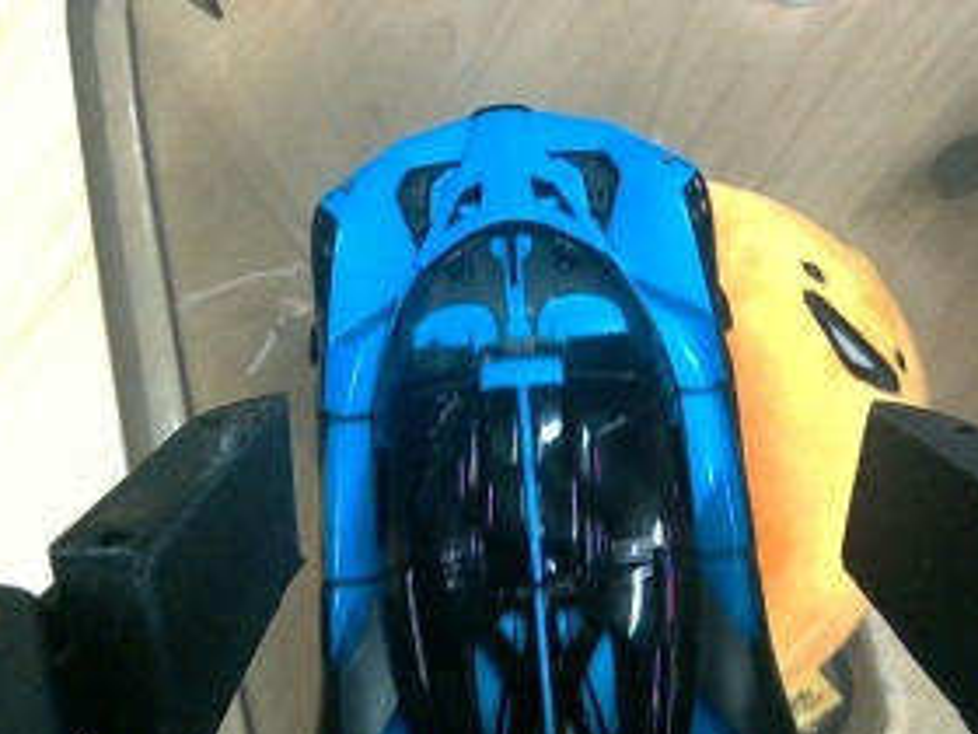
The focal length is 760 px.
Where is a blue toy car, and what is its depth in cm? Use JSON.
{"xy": [557, 707], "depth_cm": 9.7}
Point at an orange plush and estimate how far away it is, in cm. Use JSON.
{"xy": [826, 354], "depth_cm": 14.3}
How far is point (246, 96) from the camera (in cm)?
25.9
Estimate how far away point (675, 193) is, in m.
0.13
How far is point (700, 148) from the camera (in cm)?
25.3
